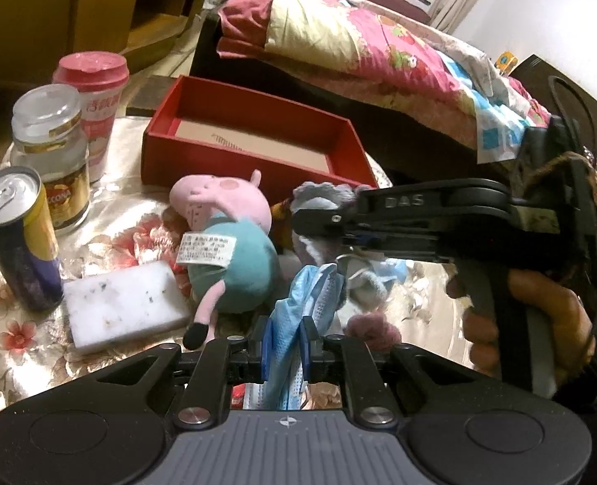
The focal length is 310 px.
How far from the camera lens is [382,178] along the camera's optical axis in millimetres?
537

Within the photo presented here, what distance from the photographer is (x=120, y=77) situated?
227 mm

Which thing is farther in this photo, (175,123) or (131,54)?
(131,54)

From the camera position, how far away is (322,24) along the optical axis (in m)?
0.503

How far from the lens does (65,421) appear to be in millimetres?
45

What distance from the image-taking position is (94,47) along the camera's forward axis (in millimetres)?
593

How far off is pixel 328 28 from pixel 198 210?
492 millimetres

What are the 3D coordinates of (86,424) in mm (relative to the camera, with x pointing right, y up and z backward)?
(-45, -39, -46)

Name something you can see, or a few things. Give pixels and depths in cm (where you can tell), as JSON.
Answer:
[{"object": "pink-lidded paper cup", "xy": [97, 97], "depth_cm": 21.7}, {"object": "shiny floral cloth", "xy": [18, 338]}, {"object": "gold label", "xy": [76, 195], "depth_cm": 22.5}, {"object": "yellow-and-purple drink can", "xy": [18, 238]}, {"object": "crumpled pale-blue disposable face mask", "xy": [309, 288], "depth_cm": 15.0}, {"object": "white sewn-in label", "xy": [226, 238], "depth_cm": 22.4}]

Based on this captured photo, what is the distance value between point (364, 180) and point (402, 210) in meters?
0.269

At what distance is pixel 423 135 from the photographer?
698 millimetres

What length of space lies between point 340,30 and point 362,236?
53.2 centimetres

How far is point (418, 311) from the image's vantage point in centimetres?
37.2

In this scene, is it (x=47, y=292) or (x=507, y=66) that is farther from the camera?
(x=507, y=66)

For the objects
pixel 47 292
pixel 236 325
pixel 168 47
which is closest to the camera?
pixel 47 292

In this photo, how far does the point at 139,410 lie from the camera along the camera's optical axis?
0.181ft

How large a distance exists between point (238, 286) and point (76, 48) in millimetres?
780

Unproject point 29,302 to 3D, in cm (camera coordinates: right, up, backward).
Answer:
(-21.1, -4.5, -17.2)
